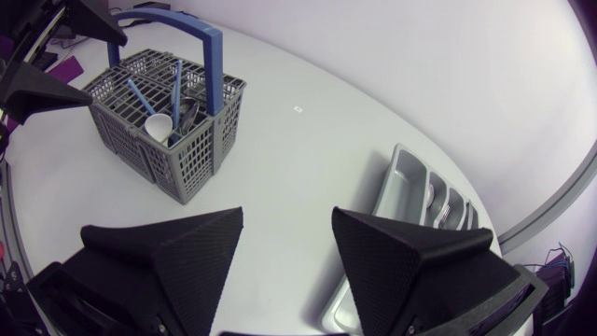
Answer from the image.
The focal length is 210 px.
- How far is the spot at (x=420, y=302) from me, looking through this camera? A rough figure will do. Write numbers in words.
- Forty millimetres.
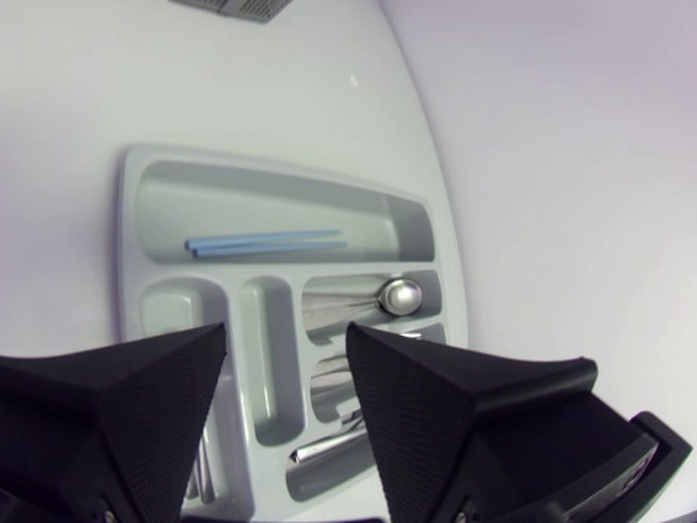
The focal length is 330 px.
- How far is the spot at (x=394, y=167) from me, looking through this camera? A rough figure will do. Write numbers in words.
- Four hundred ninety-three millimetres.
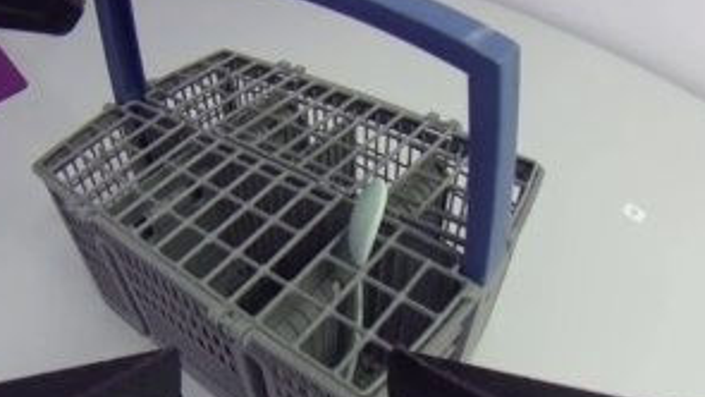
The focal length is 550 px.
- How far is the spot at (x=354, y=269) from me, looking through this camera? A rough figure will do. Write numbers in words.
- One hundred ninety-seven millimetres.
